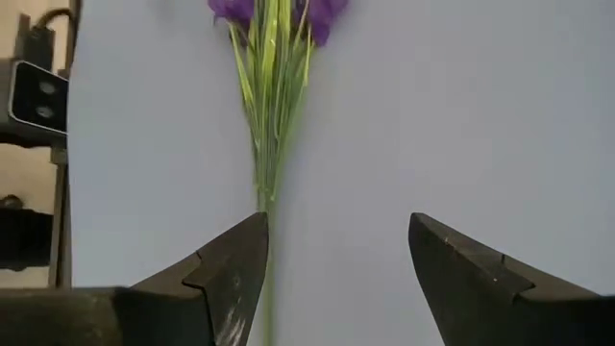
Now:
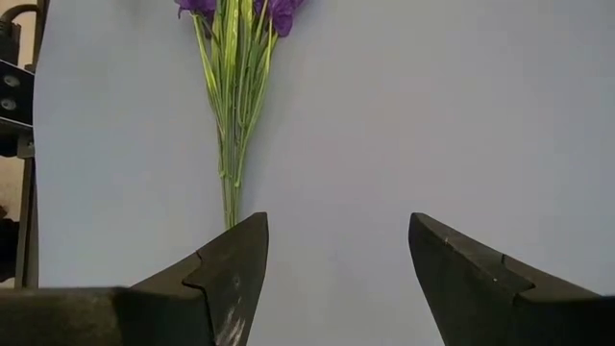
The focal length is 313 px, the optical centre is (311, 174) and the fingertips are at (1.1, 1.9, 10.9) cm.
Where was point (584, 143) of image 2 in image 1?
out of view
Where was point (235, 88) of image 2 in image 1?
[272, 99]
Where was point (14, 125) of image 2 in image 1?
[49, 132]
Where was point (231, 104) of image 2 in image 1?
[267, 115]
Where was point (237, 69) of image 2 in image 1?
[274, 80]
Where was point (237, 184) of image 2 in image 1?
[272, 198]
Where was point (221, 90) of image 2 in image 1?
[257, 101]
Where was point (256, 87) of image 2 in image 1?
[293, 99]
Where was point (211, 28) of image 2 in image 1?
[247, 36]
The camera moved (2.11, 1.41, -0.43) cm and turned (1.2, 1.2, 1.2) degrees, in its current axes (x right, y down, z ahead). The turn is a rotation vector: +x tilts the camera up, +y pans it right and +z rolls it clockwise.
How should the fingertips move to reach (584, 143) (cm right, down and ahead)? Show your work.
In image 1: out of view, so can't triangulate
Depth ~ 20.2 cm
Right of the camera ~ 17.8 cm
Down from the camera ~ -2.0 cm
Offset = (right, down, depth) - fingertips = (17.8, -2.0, 20.2) - (1.1, 1.9, 10.9) = (16.7, -3.9, 9.3) cm
Between the fingers? no
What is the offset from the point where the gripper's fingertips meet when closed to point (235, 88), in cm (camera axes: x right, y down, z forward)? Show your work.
In image 1: (272, 99)
Lens distortion: small
With the camera's turn undone = (272, 99) rotated by (-1.2, -1.2, -1.2) degrees = (264, 107)
Disparity in x = 264 - 235 = 29 px
Pixels from centre = 264 - 311 = -47 px
Depth = (focal length * move right - pixels from centre * move ahead) / disparity = (313 * 2.11 - (-47) * (-0.43)) / 29 = (660.43 - 20.21) / 29 = 640.22 / 29 = 22.1 cm
Right of the camera = (x - centre x) * depth / focal length = (235 - 311) * 22.1 / 313 = -5.4 cm
Down from the camera = (y - centre y) * depth / focal length = (88 - 174) * 22.1 / 313 = -6.1 cm
Offset = (right, down, depth) - fingertips = (-5.4, -6.1, 22.1) - (1.1, 1.9, 10.9) = (-6.5, -8.0, 11.2) cm
Between the fingers? no
